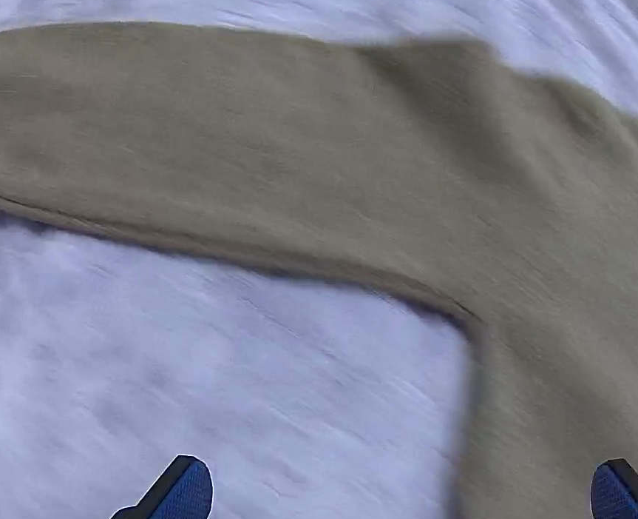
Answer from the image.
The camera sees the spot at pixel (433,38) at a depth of 0.239m.
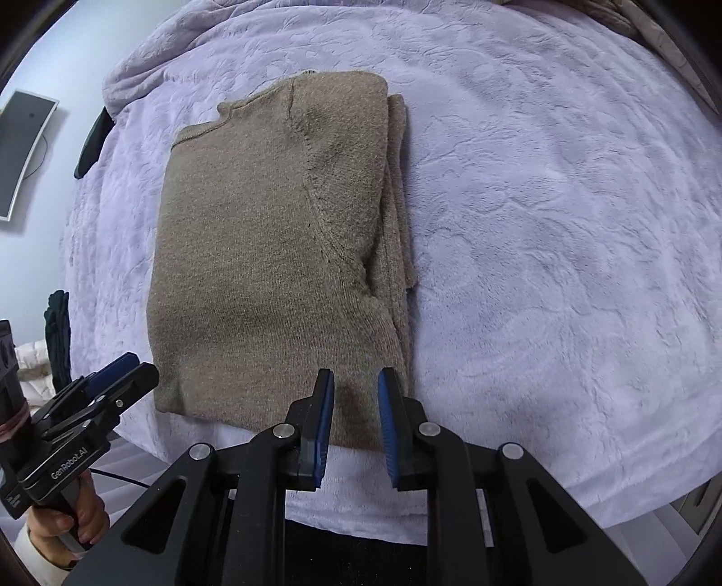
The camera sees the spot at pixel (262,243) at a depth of 0.154m.
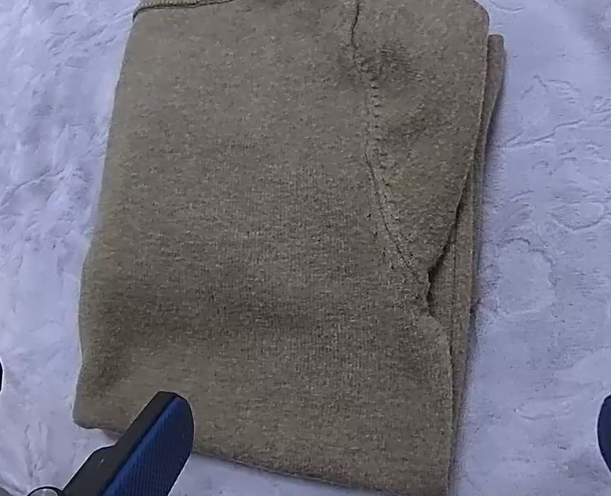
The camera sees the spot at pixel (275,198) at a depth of 0.229m.
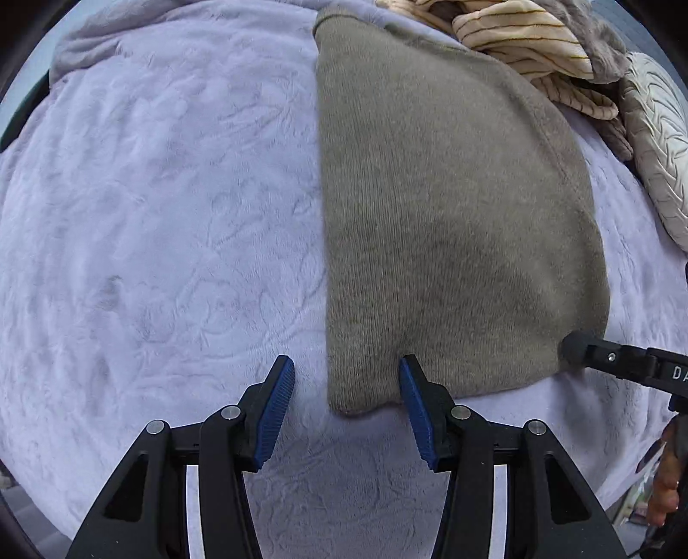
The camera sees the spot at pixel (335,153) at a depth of 0.135m.
